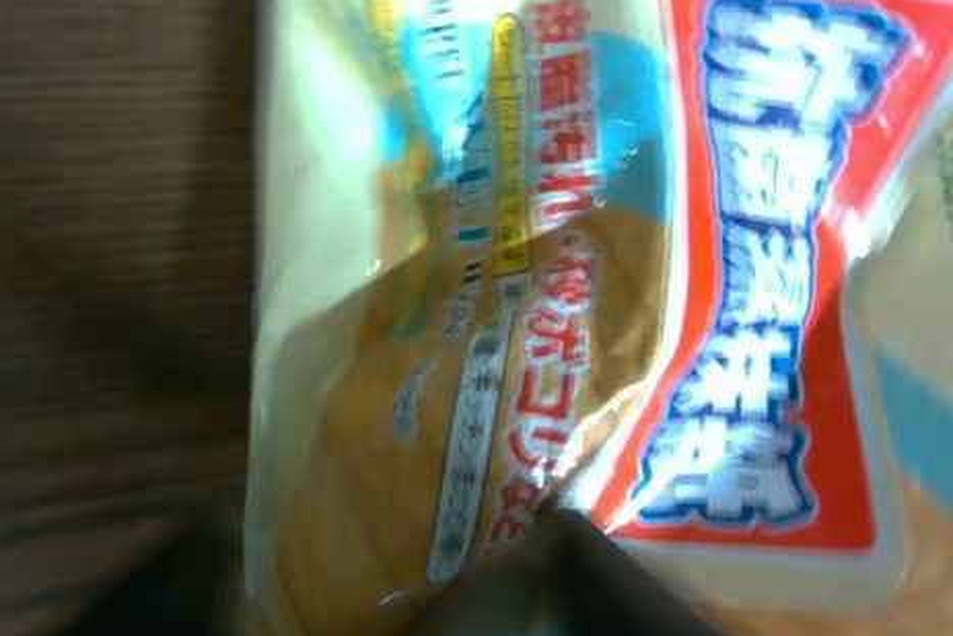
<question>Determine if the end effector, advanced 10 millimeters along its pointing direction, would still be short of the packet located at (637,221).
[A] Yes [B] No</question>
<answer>A</answer>
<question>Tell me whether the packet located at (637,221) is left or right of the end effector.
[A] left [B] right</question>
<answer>B</answer>
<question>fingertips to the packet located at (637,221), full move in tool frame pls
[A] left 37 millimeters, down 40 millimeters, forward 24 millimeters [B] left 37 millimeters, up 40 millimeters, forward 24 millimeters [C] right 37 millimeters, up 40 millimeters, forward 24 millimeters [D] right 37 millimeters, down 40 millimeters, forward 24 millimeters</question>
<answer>C</answer>
